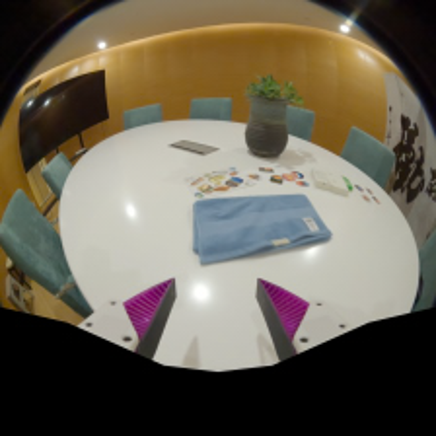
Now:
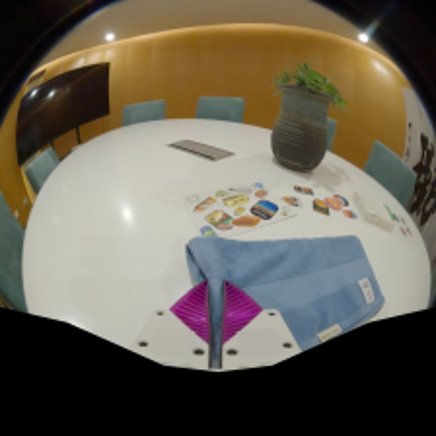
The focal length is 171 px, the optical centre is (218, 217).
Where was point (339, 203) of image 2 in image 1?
[294, 176]
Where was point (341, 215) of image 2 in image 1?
[293, 184]
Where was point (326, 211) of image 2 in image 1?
[280, 181]
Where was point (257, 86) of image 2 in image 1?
[246, 84]
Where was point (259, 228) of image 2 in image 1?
[229, 192]
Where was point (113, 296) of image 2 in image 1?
[145, 229]
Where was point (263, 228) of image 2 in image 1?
[231, 192]
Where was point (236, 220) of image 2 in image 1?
[215, 189]
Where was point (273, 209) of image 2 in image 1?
[239, 181]
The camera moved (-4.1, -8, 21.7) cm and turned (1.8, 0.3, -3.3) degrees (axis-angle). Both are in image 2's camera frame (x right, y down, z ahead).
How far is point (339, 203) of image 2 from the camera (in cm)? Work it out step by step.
Same point in image 1: (294, 176)
Lens distortion: too large to triangulate
Depth: about 38.8 cm
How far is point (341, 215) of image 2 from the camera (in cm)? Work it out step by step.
Same point in image 1: (293, 184)
Lens distortion: too large to triangulate
Depth: about 34.7 cm
